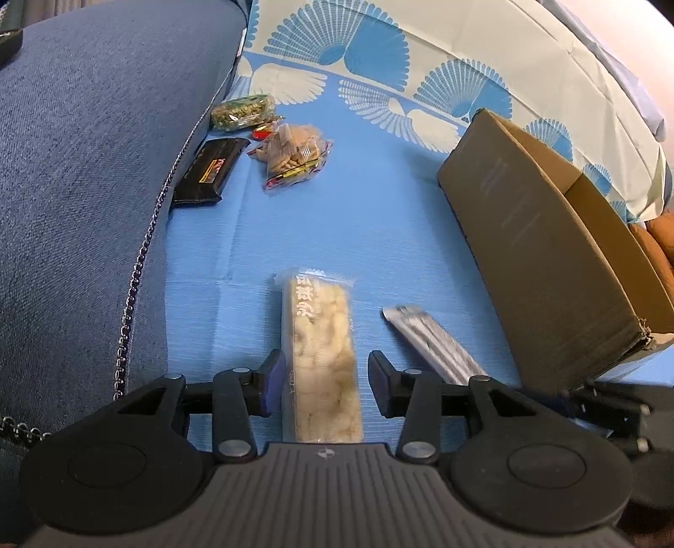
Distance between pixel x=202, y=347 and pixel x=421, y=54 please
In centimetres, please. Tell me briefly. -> Taking depth into account, pixel x=202, y=347 and pixel x=421, y=54 are 62.1 cm apart.
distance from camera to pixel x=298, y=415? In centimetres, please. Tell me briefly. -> Along the camera's viewing axis, pixel x=298, y=415 is 14.9 cm out.
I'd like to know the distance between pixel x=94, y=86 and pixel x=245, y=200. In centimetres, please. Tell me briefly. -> As the crow flies, pixel x=94, y=86 to pixel x=245, y=200 is 18.8 cm.
